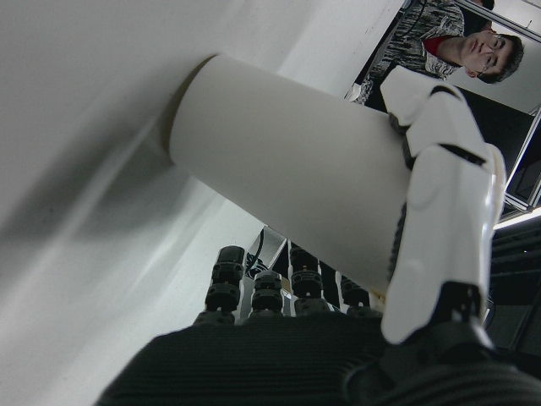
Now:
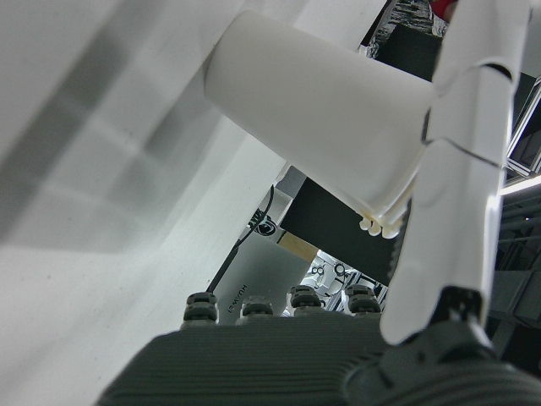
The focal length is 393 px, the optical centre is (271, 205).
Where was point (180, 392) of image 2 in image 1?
on the gripper
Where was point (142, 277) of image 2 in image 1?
[98, 357]
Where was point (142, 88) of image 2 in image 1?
[67, 153]
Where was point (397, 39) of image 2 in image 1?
hidden
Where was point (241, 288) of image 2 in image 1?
hidden
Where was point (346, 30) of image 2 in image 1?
[338, 70]
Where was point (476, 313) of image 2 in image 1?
on the gripper
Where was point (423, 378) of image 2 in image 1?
on the gripper
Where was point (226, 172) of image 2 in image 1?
[205, 226]
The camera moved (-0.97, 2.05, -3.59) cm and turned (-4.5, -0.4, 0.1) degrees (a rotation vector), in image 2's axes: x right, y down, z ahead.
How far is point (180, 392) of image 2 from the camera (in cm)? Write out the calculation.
Match in image 1: it moves with the camera, so can't triangulate
Estimated depth ≈ 7.8 cm
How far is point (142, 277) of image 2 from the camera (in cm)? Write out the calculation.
Match in image 1: (98, 357)
Lens distortion: small
Corrected for the turn = (98, 357) rotated by (4.5, 0.4, -0.1) degrees = (106, 322)
Parallax in y = 322 - 277 = 45 px
Pixels from centre = 322 - 205 = 117 px
Depth = (focal length × move down - pixels from centre × move ahead) / parallax = (393 × 2.05 - 117 × (-3.59)) / 45 = (805.65 - (-420.03)) / 45 = 1225.68 / 45 = 27.2 cm
